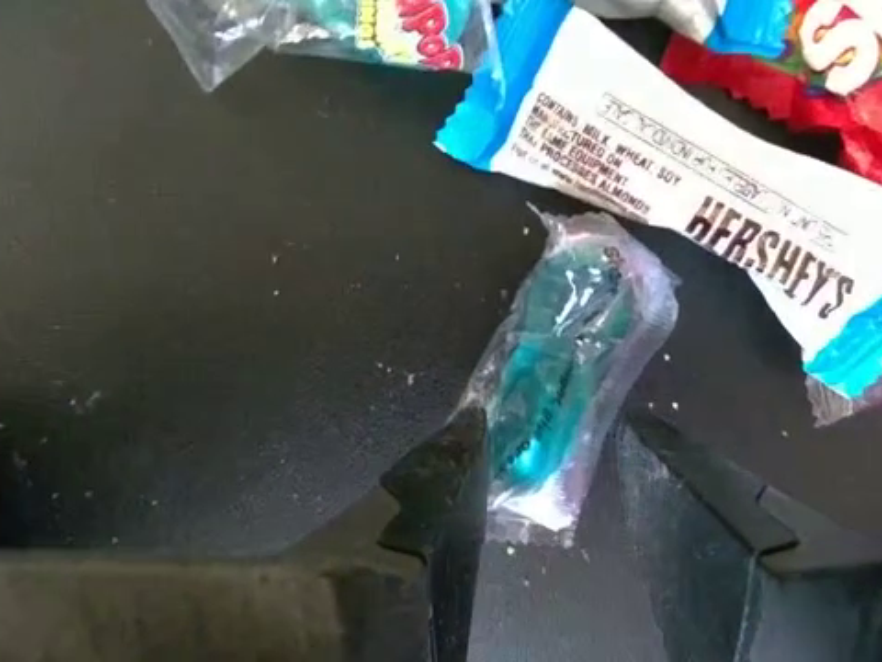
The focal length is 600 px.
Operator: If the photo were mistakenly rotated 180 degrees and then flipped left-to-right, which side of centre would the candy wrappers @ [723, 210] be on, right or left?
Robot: Right.
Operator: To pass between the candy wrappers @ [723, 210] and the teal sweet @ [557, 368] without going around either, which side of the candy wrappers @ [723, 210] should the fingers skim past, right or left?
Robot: Left.
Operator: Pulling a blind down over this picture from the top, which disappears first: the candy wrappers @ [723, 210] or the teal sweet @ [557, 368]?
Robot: The candy wrappers.
